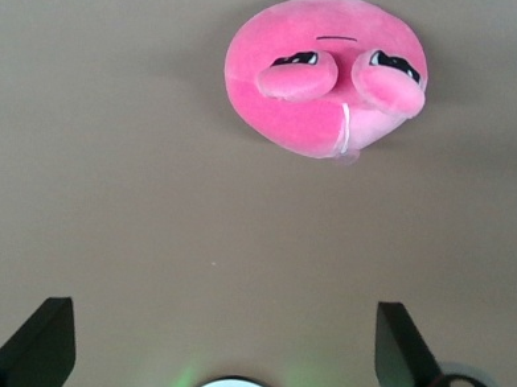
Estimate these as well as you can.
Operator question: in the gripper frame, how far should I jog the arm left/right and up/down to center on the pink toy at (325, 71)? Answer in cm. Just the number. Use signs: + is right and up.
[5.9, 9.3]
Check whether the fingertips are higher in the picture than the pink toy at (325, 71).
no
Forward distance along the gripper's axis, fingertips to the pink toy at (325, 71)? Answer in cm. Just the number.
21.6
